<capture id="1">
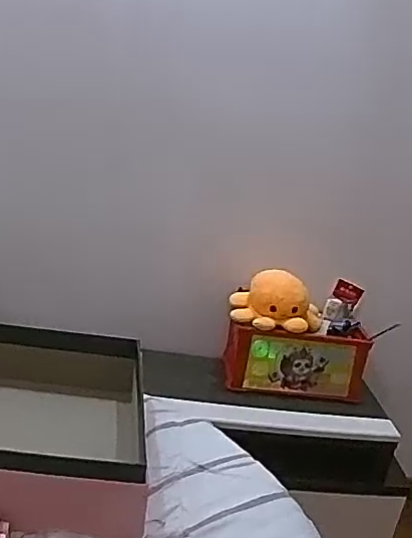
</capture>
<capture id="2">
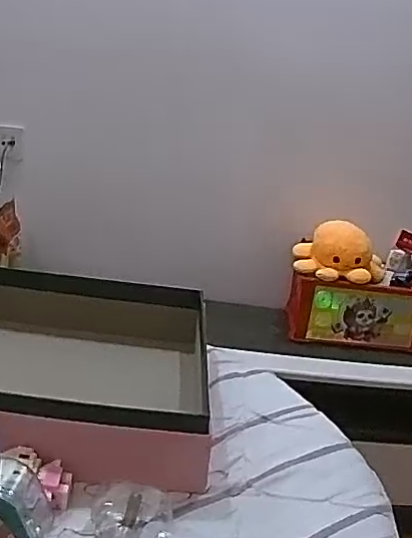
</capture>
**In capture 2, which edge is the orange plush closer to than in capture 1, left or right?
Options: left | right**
right

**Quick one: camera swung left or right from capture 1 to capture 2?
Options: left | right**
left

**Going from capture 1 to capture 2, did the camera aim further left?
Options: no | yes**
yes

